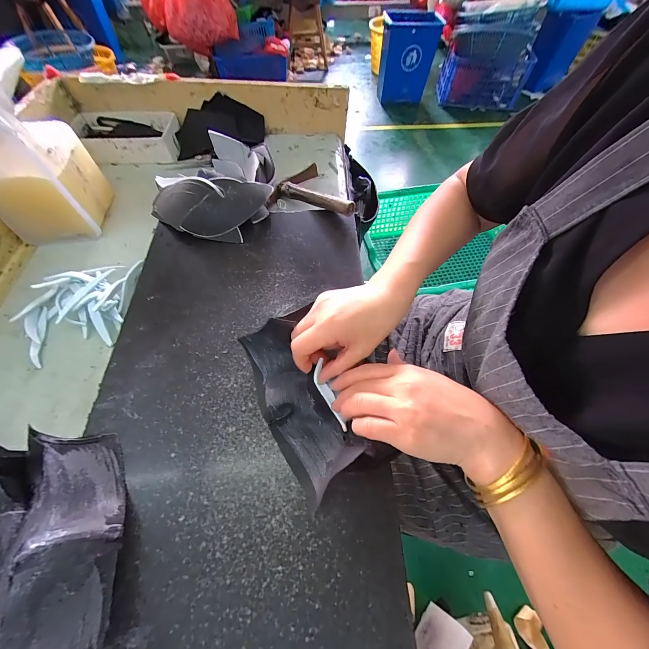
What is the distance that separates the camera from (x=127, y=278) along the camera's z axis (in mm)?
391

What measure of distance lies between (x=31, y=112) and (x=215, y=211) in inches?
15.65

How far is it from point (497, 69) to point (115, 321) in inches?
106.70

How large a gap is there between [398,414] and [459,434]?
4.4 centimetres

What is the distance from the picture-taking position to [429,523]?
1.123 feet

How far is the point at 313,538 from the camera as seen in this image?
0.786 ft

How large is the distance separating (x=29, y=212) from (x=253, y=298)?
1.182 feet

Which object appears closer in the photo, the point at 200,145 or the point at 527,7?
the point at 200,145

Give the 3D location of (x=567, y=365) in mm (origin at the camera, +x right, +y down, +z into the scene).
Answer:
(164, 28, 192)

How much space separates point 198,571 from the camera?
0.748 feet

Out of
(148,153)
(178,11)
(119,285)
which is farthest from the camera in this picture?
(178,11)

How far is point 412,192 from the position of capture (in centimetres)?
79.8

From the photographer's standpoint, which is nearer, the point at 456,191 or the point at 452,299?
the point at 456,191

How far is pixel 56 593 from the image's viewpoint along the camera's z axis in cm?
19.2

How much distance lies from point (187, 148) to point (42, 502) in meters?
0.60

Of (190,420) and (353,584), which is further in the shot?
(190,420)

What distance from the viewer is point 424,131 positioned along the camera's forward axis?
2004 mm

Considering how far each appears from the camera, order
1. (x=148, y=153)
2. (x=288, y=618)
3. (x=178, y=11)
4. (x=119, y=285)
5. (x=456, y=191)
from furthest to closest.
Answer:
(x=178, y=11) > (x=148, y=153) > (x=119, y=285) > (x=456, y=191) > (x=288, y=618)

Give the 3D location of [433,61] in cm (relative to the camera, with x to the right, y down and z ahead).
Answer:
(78.7, -190.5, 205.0)

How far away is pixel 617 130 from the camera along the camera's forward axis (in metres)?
0.17

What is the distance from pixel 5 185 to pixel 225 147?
294mm

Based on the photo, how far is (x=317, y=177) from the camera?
52.5 cm

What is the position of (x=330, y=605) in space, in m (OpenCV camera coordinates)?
(0.005, 0.216, 0.219)
